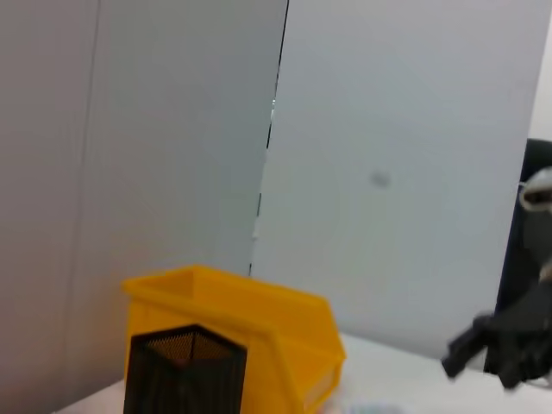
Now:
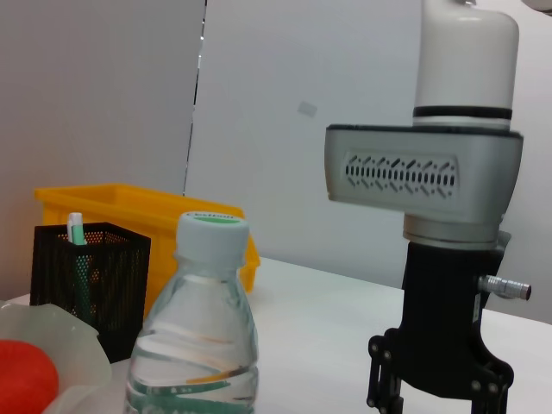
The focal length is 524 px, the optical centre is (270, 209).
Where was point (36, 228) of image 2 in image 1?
[133, 337]
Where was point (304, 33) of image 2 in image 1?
[380, 103]
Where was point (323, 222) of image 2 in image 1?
[398, 296]
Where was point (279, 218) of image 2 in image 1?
[351, 290]
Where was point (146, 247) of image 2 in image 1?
[242, 359]
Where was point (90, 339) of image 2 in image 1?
out of view
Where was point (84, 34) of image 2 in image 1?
[170, 119]
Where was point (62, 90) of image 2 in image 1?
[148, 175]
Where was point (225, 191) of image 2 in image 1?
[294, 260]
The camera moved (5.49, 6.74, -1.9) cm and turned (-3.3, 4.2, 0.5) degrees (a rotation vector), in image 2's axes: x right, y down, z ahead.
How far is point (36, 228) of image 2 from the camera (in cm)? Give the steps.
In image 1: (133, 337)
Lens distortion: small
Without the rotation = (133, 337) rotated by (3.3, -4.2, -0.5) degrees = (94, 309)
Disparity in y = 309 - 228 = 81 px
Pixels from centre = 309 - 209 = 100 px
Depth = (focal length · move down - pixels from centre · move ahead) / disparity = (524 · 6.74 - 100 · (-1.9)) / 81 = (3531.76 - (-190)) / 81 = 3721.76 / 81 = 45.9 cm
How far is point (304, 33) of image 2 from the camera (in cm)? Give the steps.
In image 1: (380, 103)
Lens distortion: small
Without the rotation = (380, 103) rotated by (3.3, -4.2, -0.5) degrees = (341, 72)
Disparity in y = 72 - 33 = 39 px
Pixels from centre = 72 - 209 = -137 px
Depth = (focal length · move down - pixels from centre · move ahead) / disparity = (524 · 6.74 - (-137) · (-1.9)) / 39 = (3531.76 - 260.3) / 39 = 3271.46 / 39 = 83.9 cm
